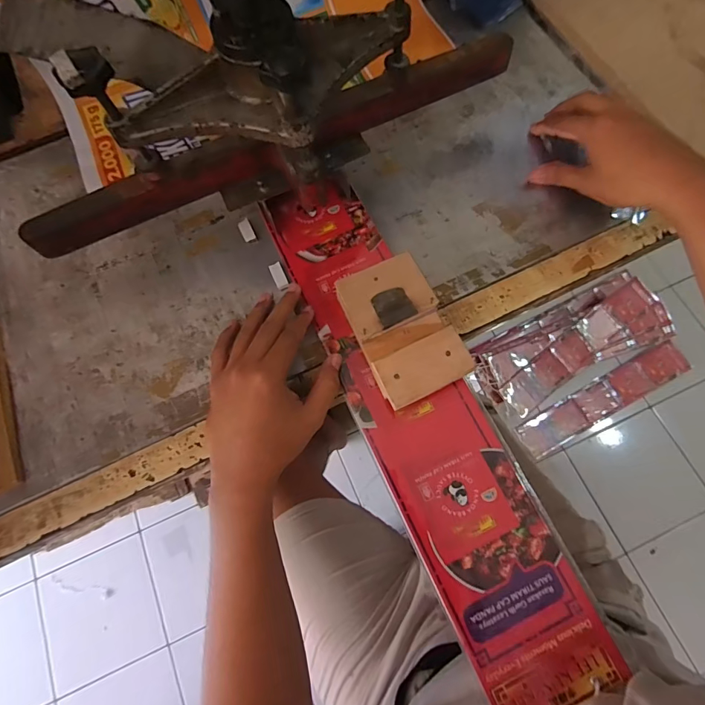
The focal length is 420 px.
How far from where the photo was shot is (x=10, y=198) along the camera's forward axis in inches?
19.27

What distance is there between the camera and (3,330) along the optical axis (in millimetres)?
431

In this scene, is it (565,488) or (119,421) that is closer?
(119,421)

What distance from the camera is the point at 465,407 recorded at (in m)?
0.377

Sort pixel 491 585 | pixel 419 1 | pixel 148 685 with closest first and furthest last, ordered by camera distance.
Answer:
pixel 491 585 → pixel 419 1 → pixel 148 685

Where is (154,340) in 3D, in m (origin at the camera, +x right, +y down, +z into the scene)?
(-0.195, -0.011, 0.418)

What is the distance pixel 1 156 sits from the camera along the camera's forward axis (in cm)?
51.0

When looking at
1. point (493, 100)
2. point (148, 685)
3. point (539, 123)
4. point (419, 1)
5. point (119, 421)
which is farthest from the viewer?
point (148, 685)

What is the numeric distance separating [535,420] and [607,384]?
0.831 feet

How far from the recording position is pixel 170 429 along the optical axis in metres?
0.390

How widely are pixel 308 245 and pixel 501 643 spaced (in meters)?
0.391

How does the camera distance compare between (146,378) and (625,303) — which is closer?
(146,378)

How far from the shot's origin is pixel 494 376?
1.215 m

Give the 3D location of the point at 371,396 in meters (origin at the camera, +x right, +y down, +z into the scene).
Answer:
(0.018, 0.040, 0.384)

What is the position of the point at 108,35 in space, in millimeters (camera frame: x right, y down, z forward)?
(-204, -266, 354)

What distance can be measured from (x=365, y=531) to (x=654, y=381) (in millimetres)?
1124

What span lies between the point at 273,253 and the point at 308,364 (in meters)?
0.125

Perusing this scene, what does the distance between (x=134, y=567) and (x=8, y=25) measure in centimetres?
126.6

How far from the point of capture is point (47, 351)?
1.386ft

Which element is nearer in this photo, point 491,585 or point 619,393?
point 491,585

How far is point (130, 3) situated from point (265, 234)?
31.8 cm

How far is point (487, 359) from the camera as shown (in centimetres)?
122.5

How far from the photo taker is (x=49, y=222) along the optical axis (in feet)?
1.229
